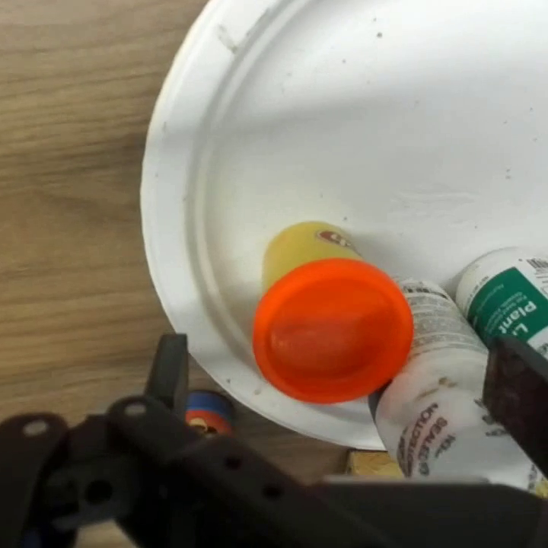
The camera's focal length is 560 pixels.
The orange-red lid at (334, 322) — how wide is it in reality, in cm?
Roughly 5 cm

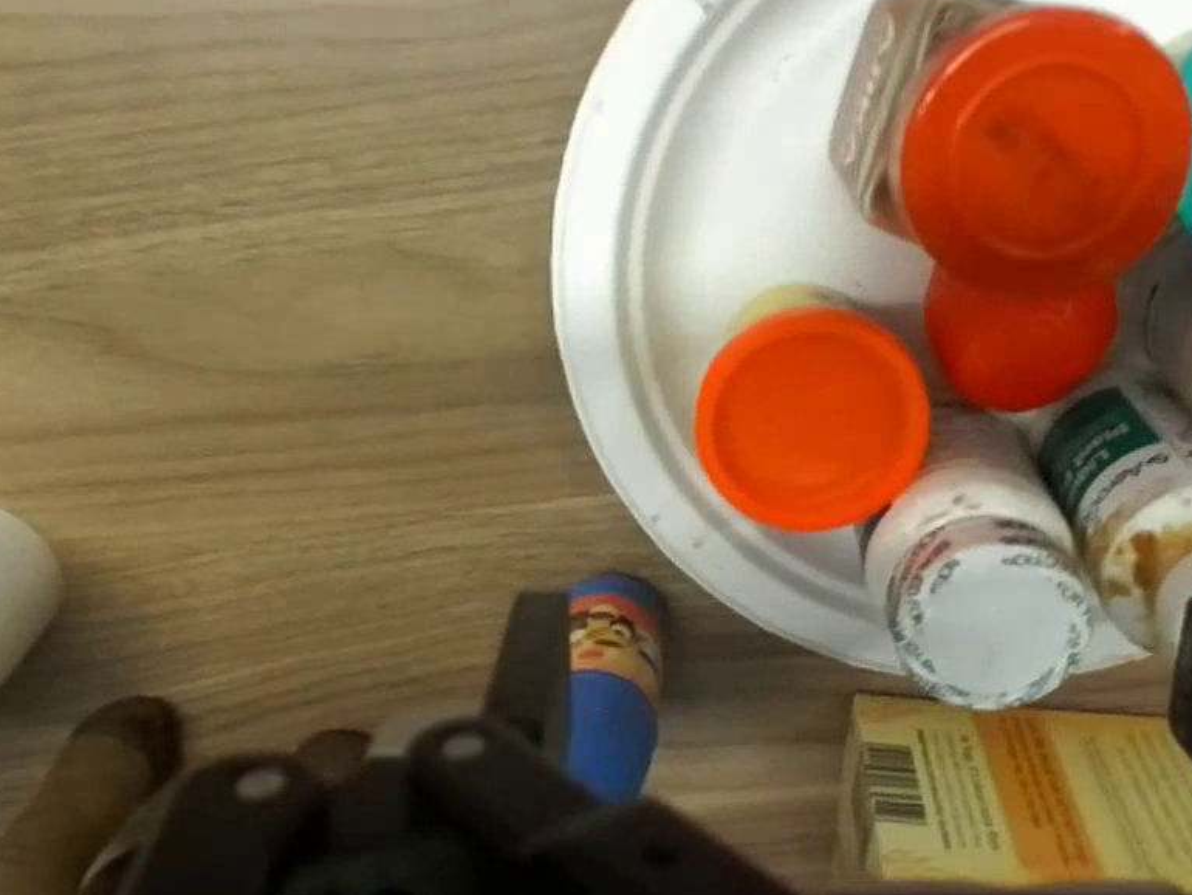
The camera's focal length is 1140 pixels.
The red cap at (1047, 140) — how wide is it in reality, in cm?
Roughly 4 cm

